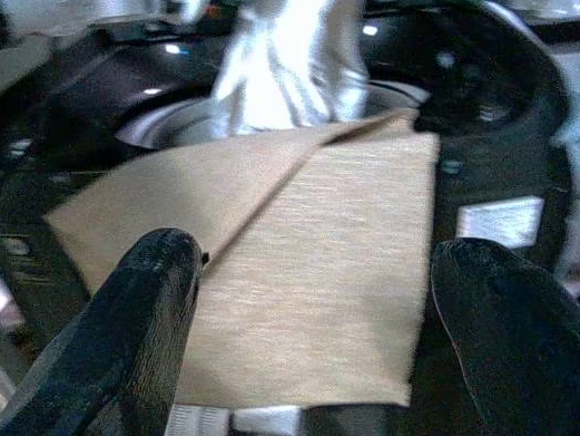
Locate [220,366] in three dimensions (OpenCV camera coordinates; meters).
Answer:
(-0.068, 0.145, 0.441)

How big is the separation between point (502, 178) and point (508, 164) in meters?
0.011

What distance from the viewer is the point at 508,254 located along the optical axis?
3.29 inches

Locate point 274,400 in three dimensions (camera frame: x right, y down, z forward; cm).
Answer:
(-1.6, 18.4, 45.5)

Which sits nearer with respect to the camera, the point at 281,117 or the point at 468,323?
the point at 468,323

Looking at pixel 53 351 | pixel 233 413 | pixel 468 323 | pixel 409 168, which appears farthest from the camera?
pixel 233 413

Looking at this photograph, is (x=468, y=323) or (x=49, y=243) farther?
(x=49, y=243)

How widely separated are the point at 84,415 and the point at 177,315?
1.19 inches

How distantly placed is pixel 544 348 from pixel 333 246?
0.299 metres

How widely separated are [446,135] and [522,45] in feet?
0.419

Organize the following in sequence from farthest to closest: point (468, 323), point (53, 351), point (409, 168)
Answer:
point (409, 168) > point (468, 323) > point (53, 351)

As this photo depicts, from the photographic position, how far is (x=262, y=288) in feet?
1.280

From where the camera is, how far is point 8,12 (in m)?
0.250

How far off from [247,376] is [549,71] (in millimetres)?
374

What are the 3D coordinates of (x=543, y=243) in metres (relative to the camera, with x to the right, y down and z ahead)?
(0.203, 0.020, 0.361)

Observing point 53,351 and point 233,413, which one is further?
point 233,413

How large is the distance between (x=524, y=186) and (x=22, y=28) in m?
0.354

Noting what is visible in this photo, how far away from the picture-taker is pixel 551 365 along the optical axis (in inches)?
2.50

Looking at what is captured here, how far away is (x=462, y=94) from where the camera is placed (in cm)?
39.5

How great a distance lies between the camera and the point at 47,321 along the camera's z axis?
1.644 feet

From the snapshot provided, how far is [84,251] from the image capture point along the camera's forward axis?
0.391 meters

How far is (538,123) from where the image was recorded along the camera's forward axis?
324mm

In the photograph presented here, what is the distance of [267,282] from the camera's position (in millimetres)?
386
